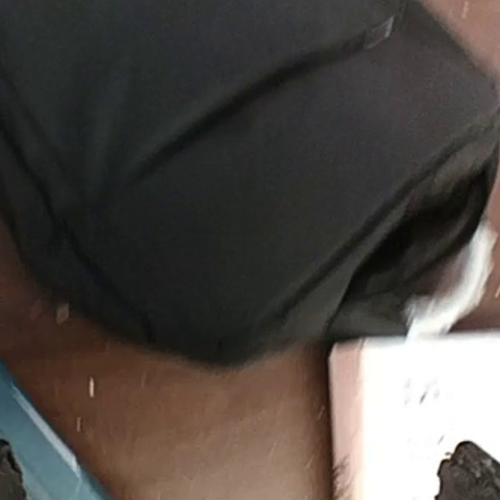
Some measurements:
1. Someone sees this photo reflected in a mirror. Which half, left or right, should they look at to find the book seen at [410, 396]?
left
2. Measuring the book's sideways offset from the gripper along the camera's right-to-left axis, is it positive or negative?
negative
